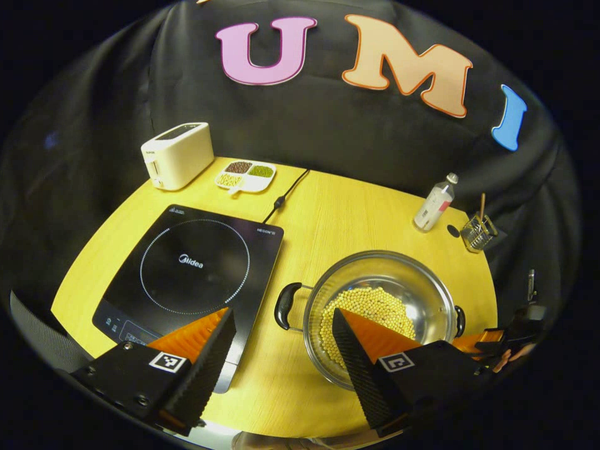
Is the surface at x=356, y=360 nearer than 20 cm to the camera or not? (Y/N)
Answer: Y
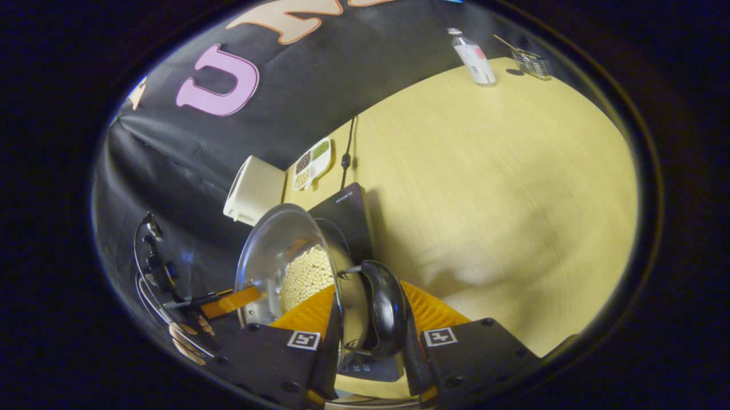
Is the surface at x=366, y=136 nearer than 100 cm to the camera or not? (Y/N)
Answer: Y
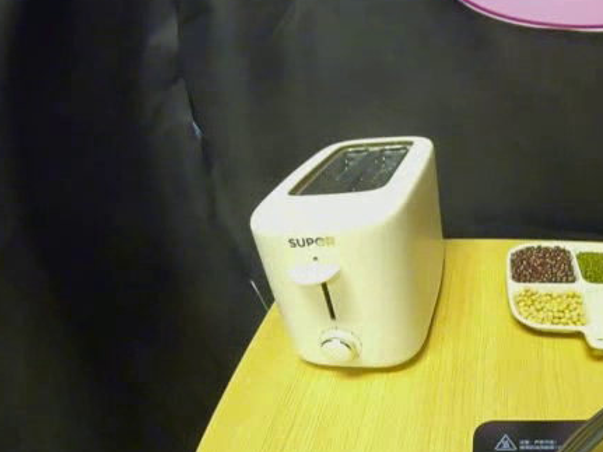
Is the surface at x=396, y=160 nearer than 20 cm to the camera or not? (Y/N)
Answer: N
